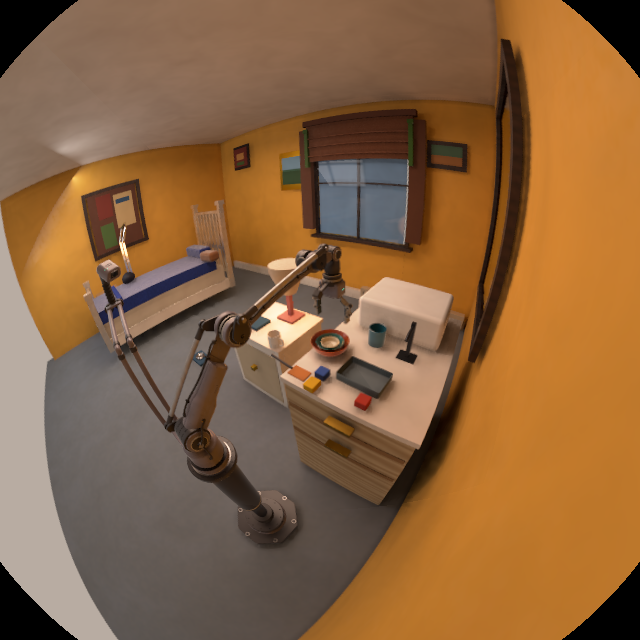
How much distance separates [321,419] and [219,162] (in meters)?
4.897

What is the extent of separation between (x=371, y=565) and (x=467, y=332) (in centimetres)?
214.5

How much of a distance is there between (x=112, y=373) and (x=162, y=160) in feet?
11.269

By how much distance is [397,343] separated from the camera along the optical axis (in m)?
1.156

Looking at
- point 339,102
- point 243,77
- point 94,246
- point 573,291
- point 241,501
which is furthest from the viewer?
point 94,246

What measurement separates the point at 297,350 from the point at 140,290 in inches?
86.83

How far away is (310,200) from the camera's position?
9.857ft

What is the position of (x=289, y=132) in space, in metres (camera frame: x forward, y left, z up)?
(2.768, 0.445, 2.734)

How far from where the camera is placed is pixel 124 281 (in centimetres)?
254.8

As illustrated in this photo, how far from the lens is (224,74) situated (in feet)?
3.615

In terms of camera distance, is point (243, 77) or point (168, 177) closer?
point (243, 77)

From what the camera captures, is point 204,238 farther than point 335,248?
Yes

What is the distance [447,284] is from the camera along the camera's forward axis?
2594 mm

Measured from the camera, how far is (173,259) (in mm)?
3758

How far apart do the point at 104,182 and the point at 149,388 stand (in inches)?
126.39

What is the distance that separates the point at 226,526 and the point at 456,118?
3.926 meters

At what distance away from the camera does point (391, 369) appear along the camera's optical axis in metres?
1.003

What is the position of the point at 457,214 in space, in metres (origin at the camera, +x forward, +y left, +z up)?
(2.154, -1.490, 1.143)

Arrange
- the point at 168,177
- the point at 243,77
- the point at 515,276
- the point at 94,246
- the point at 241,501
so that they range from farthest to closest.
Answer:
the point at 168,177 → the point at 94,246 → the point at 243,77 → the point at 241,501 → the point at 515,276

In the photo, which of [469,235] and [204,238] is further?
[204,238]

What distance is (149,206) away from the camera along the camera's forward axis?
3.023 meters

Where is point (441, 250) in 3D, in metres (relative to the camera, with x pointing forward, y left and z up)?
(2.459, -1.395, 0.798)

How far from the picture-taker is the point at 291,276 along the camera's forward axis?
55.9cm
